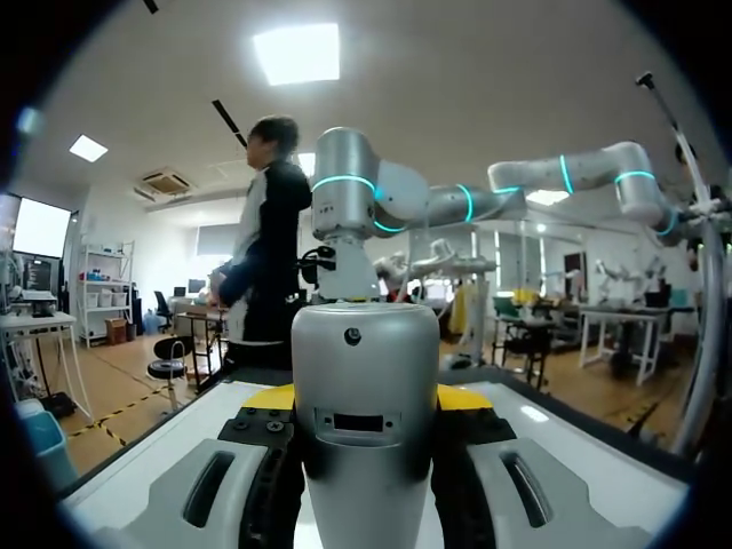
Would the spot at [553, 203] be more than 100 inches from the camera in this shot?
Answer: yep
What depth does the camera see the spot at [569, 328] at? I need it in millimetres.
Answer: 3376 millimetres, roughly.
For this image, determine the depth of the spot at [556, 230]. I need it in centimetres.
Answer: Roughly 378.1 centimetres from the viewpoint.
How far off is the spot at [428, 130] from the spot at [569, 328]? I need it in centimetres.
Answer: Roughly 415.0 centimetres in a straight line.
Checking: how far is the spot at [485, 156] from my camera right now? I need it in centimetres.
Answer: Roughly 248.3 centimetres from the viewpoint.
